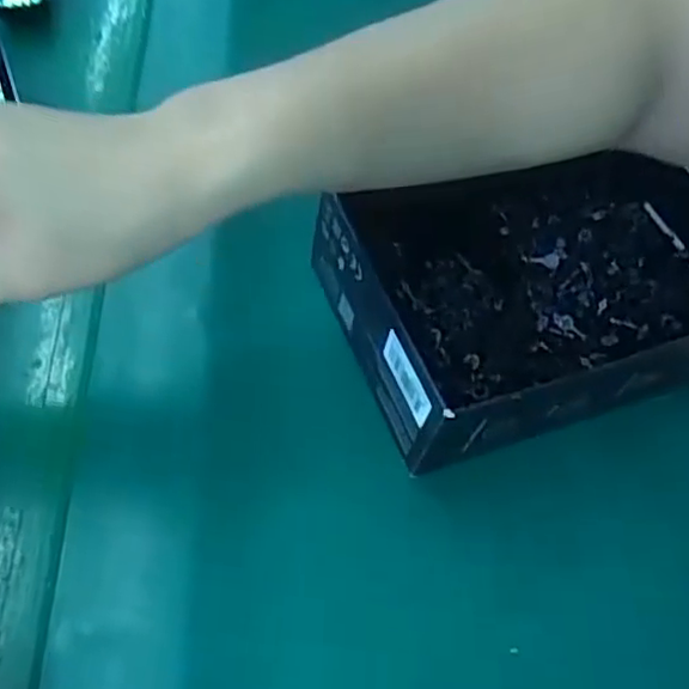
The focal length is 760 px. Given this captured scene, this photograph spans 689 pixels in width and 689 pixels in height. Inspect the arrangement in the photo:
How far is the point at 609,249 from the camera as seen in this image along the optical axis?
1.258 feet

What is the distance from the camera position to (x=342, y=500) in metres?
0.349

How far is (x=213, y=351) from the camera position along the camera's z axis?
1.158 feet

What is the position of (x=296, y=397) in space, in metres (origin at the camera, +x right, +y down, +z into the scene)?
(-0.023, 0.025, 0.360)

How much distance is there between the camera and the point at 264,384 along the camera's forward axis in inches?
14.15

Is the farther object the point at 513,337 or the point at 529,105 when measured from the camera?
the point at 513,337

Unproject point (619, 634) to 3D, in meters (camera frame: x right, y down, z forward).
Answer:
(0.114, 0.121, 0.332)

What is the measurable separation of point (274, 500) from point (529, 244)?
0.181 m

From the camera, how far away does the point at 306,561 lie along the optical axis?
335 millimetres

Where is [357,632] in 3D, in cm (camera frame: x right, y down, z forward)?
(0.5, 11.9, 32.2)

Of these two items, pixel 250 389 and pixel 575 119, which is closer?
pixel 575 119

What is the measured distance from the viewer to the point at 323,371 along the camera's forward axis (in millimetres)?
360

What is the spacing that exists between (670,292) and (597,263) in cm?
3.7

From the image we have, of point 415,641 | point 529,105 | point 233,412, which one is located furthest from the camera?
point 233,412

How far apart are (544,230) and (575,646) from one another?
0.639ft

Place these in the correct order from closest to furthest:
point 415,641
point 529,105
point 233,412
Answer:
point 529,105 → point 415,641 → point 233,412

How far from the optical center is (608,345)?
1.121 feet

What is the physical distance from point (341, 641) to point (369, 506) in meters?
0.058

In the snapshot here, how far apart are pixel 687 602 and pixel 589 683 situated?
0.058 m

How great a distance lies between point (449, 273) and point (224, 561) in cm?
16.3

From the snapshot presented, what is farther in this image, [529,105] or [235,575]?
[235,575]

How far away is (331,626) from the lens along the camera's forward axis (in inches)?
12.66

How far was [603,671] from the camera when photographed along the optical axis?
32.3 centimetres
